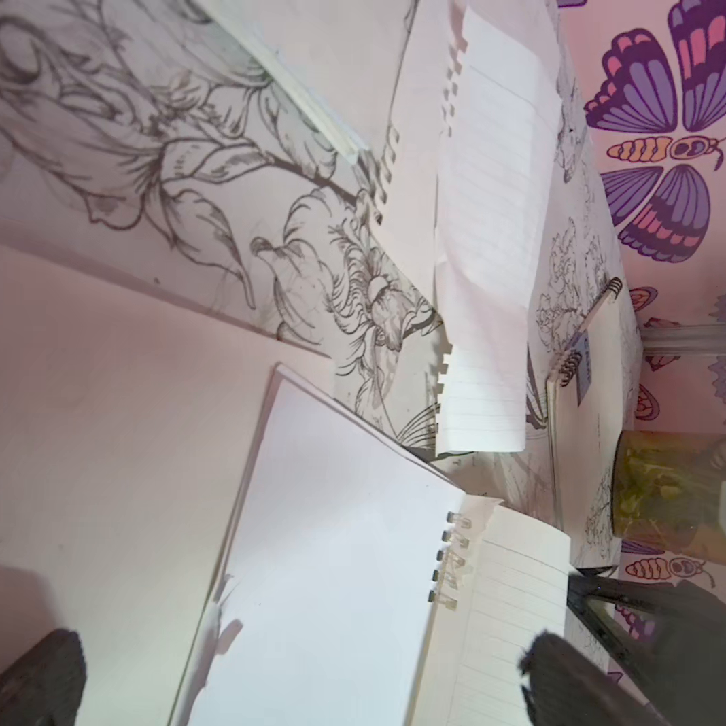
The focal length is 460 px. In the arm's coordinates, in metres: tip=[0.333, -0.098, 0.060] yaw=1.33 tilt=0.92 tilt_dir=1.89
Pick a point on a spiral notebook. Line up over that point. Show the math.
Spiral notebook: at (390, 587)
Spot straight below the gripper: (179, 589)
Error right in the picture ≈ 0.108 m
Error up in the picture ≈ -0.034 m
Picture right, in the arm's axes = (cos(yaw), sin(yaw)) = (cos(1.33), sin(1.33)) = (0.238, 0.971)
Picture up, in the arm's axes = (-sin(yaw), cos(yaw)) = (-0.971, 0.238)
Move = error right × picture right + error up × picture up = 0.108 × (0.238, 0.971) + (-0.034) × (-0.971, 0.238) = (0.059, 0.097) m
New position = tip + move = (0.333, -0.098) + (0.059, 0.097) = (0.392, -0.001) m
Distance to move = √(0.059² + 0.097²) = 0.114 m
Lined up before moving (within 0.02 m)? 0.114 ≥ 0.02, so no
